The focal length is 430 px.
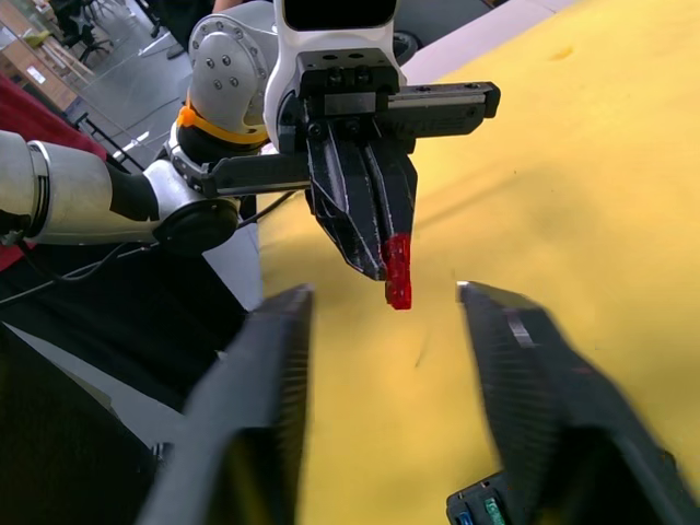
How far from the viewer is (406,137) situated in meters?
0.174

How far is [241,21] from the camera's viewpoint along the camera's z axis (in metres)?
0.245

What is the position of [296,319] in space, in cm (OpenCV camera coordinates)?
(-0.9, 1.1, 7.8)

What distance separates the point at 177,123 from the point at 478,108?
22.6cm

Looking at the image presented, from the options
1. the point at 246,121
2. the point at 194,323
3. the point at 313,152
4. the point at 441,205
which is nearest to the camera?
the point at 313,152

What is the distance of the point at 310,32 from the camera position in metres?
0.167

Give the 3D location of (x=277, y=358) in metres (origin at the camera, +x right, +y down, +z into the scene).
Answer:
(-0.011, 0.015, 0.067)

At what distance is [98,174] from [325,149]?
0.678 feet

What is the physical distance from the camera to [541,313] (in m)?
0.076

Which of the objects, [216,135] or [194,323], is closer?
[216,135]

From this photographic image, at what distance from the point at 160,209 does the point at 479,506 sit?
282 millimetres

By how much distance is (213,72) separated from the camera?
0.260 m

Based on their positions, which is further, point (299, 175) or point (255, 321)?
point (299, 175)

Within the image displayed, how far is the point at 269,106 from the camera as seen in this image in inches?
7.17

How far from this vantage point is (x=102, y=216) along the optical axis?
0.940 ft

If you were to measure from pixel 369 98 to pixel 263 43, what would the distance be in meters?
0.128

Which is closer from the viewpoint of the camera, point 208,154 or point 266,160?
point 266,160

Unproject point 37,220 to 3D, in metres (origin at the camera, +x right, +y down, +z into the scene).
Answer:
(-0.192, -0.025, 0.263)

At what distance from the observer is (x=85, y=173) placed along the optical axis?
27.5 cm

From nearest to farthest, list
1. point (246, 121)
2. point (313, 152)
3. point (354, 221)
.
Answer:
point (354, 221) < point (313, 152) < point (246, 121)

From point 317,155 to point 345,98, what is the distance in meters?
0.022

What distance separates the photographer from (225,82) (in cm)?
26.3

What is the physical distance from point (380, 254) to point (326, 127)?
6.1cm
